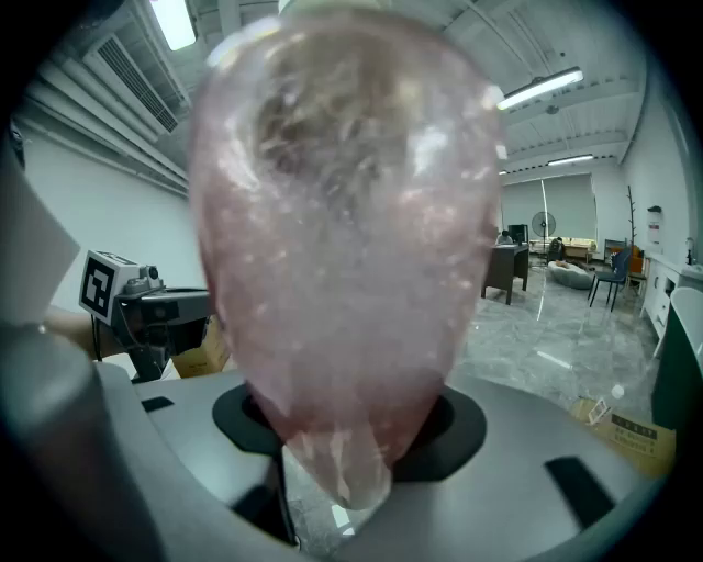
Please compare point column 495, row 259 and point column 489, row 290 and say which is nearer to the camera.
Point column 495, row 259.

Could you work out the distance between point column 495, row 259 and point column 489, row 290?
0.75 metres.

